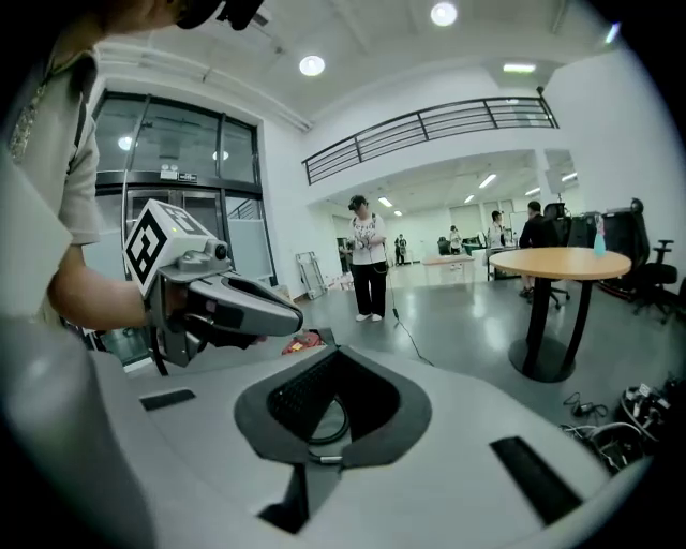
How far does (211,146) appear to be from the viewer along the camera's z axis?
7.773 ft

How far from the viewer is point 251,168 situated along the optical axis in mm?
3273

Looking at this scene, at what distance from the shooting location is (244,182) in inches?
115.02

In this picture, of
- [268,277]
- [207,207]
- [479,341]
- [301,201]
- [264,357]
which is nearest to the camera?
[479,341]

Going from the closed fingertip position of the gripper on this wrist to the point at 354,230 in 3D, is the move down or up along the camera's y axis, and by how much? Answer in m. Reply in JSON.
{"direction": "up", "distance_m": 0.542}

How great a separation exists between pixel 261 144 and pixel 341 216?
3554 mm

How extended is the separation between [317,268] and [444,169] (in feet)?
12.389

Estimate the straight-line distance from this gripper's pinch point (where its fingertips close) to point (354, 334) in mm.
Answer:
1895

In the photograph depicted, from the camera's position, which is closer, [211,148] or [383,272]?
[383,272]

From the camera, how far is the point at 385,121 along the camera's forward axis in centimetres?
282.2

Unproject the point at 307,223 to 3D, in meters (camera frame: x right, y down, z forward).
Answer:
(-0.833, -1.199, 4.178)

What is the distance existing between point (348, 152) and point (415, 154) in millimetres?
1560

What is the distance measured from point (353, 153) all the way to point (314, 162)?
3.749ft

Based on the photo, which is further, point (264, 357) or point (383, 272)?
point (383, 272)

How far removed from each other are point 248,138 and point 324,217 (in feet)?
9.997

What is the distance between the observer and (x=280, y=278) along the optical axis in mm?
3466

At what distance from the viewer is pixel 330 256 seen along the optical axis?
4.984m

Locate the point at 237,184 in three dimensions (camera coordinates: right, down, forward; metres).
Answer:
(-2.050, -1.700, 2.767)

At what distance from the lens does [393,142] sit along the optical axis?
289.0 cm

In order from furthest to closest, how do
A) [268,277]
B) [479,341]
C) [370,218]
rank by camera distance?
[268,277] → [370,218] → [479,341]

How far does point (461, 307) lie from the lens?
1841 mm

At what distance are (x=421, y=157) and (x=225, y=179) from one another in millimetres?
3856

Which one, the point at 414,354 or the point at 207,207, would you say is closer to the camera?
the point at 414,354

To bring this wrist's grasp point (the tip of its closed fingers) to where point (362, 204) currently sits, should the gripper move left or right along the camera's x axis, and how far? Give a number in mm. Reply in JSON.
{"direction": "right", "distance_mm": 296}

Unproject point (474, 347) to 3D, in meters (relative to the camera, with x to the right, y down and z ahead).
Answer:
(1.169, 0.684, 1.071)

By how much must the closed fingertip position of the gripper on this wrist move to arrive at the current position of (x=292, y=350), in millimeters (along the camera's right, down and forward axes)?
(-283, 457, 824)

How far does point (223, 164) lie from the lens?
103.08 inches
